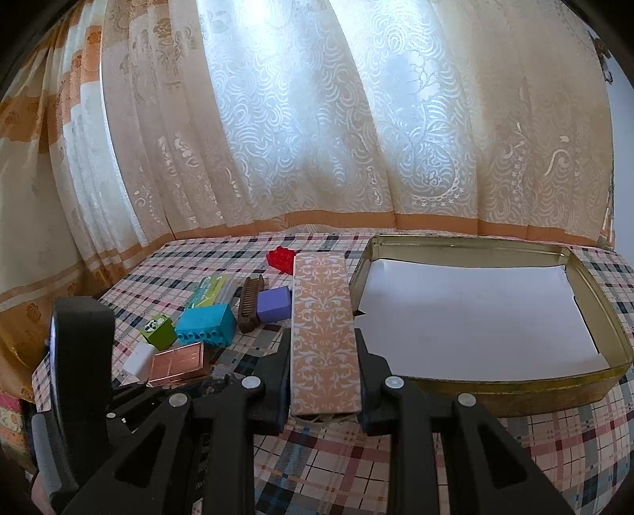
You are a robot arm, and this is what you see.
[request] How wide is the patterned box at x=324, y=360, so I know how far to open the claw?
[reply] 2.4 centimeters
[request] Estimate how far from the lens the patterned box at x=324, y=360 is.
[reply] 8.6 centimeters
